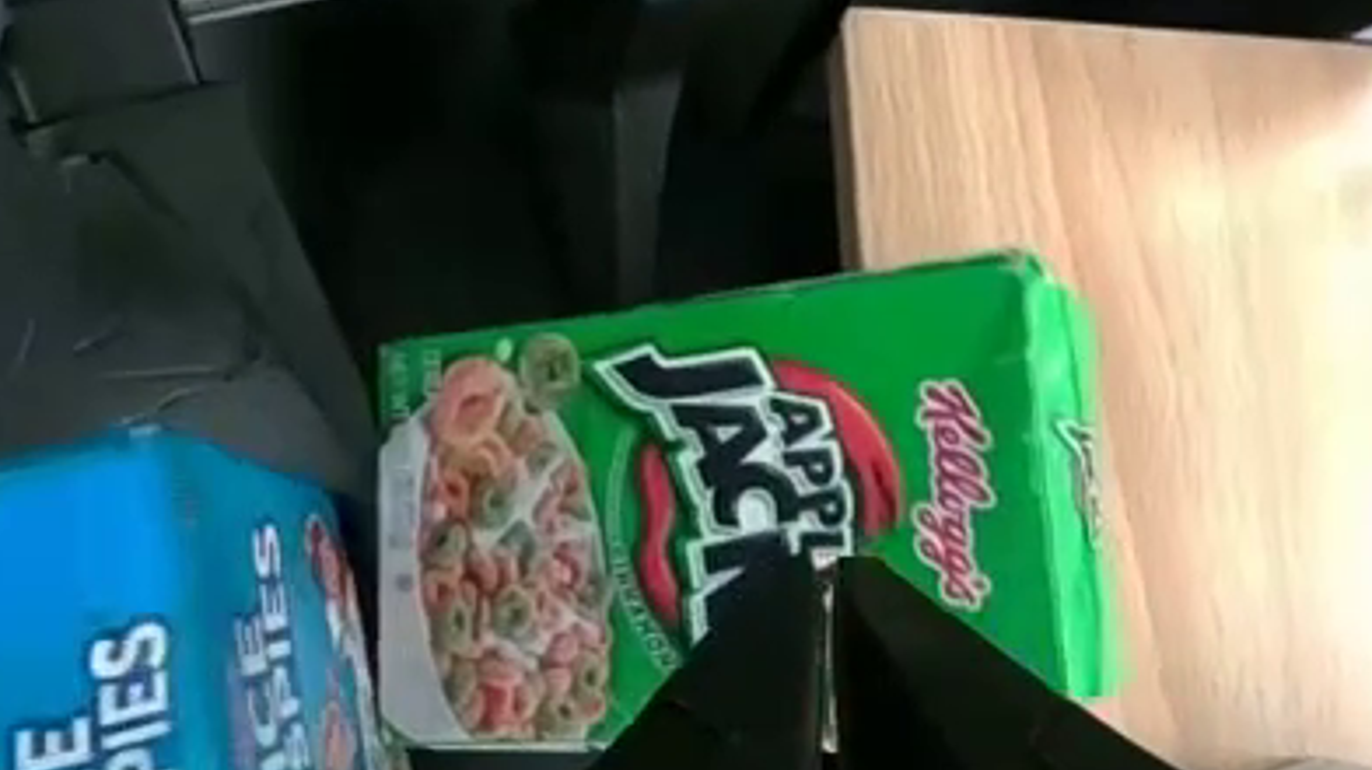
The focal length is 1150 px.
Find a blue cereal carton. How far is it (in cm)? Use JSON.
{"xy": [71, 677], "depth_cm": 11.0}
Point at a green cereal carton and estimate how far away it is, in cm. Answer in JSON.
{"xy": [852, 414], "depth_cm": 18.1}
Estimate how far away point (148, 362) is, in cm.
23.5
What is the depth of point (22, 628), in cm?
11.0
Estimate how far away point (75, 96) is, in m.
0.15
